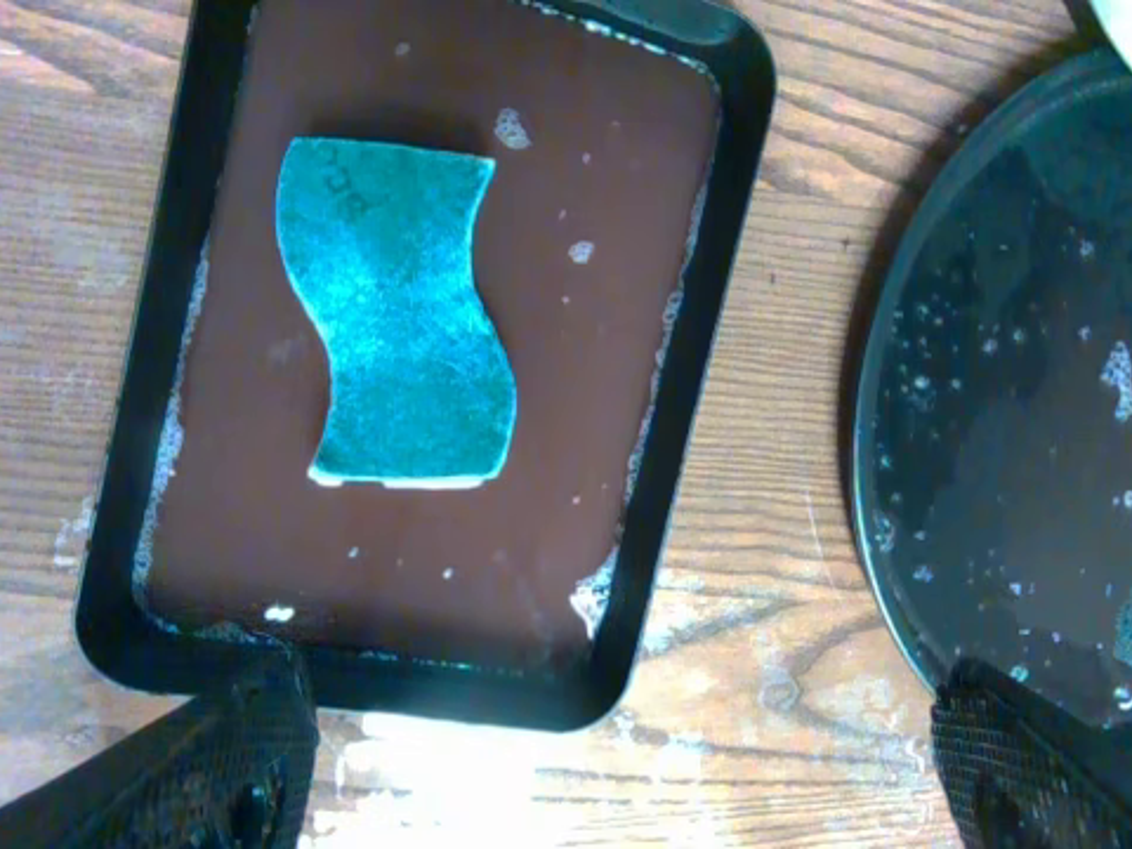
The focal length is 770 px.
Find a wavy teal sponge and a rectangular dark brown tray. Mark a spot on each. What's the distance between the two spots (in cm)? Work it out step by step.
Wavy teal sponge: pixel (376, 201), depth ≈ 25.3 cm
Rectangular dark brown tray: pixel (161, 661), depth ≈ 26.7 cm
Gap in the image plane ≈ 17.7 cm
Depth gap = 26.7 − 25.3 = 1.4 cm
Total distance = √(gap in the image plane² + depth gap²) = √(17.7² + 1.4²) = 17.8 cm
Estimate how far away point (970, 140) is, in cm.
33.4
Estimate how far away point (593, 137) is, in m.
0.296
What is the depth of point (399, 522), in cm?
29.6
